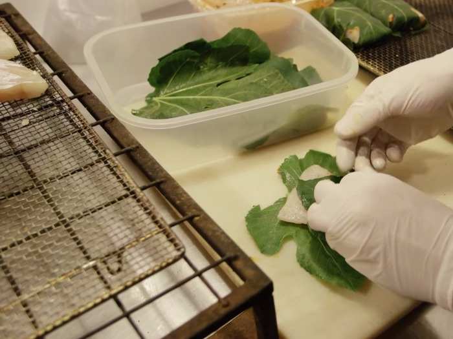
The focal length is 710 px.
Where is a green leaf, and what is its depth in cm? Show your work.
Position in the image: (211, 89)
Endpoints: (132, 111), (281, 76)
Size in the image = √((281 − 132)² + (111 − 76)²) = 153 px
Actual size ≈ 18.2 cm
Distance from the camera = focal length × actual size / size in the image = 710 × 18.2 / 153 = 84.5 cm
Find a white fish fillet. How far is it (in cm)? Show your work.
Position in the image: (294, 200)
Endpoints: (287, 221), (319, 165)
Size in the image = √((319 − 287)² + (221 − 165)²) = 64 px
Actual size ≈ 6.7 cm
Distance from the camera = focal length × actual size / size in the image = 710 × 6.7 / 64 = 74.3 cm
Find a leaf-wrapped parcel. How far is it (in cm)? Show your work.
Position in the image: (302, 233)
Endpoints: (283, 163), (328, 282)
Size in the image = √((328 − 283)² + (282 − 163)²) = 127 px
Actual size ≈ 12.9 cm
Distance from the camera = focal length × actual size / size in the image = 710 × 12.9 / 127 = 72.1 cm
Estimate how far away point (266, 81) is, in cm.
85.4
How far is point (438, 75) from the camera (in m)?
0.729
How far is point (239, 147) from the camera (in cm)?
82.6
